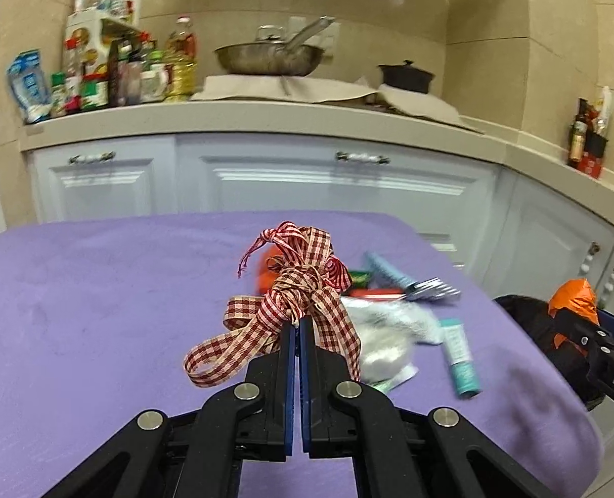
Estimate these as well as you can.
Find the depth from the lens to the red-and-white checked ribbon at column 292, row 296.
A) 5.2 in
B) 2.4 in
A
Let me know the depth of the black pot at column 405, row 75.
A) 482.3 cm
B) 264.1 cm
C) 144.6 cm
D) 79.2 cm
D
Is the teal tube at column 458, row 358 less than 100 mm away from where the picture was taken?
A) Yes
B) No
B
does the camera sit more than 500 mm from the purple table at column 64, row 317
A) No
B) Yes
A
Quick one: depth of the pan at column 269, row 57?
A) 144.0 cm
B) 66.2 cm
B
